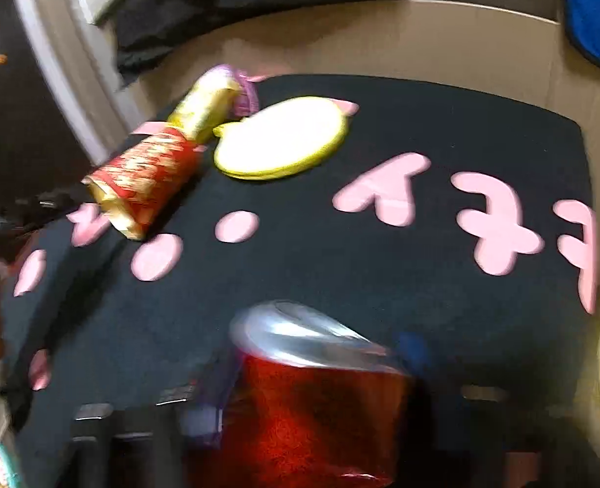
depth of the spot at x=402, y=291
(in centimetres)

around 13.3 centimetres

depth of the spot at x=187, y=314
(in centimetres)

around 16.2 centimetres

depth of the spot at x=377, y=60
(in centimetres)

around 29.0 centimetres

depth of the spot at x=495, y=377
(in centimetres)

around 9.5 centimetres

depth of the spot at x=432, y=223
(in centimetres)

around 15.2 centimetres

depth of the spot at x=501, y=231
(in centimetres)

around 13.6 centimetres

